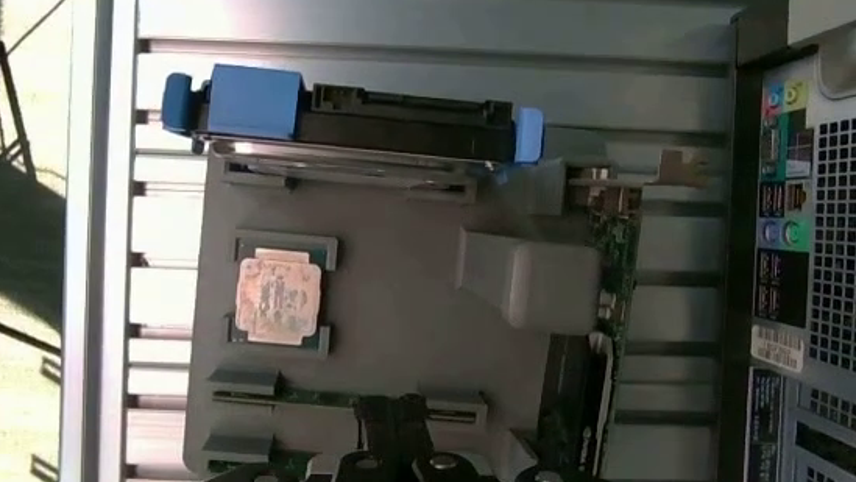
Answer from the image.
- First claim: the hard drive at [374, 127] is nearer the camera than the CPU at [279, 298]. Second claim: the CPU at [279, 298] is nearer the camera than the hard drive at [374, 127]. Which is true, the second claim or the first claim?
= the first claim
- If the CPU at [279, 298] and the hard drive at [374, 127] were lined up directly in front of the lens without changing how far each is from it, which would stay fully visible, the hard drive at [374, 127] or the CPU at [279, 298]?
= the hard drive
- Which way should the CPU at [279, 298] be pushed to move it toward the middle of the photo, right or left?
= right
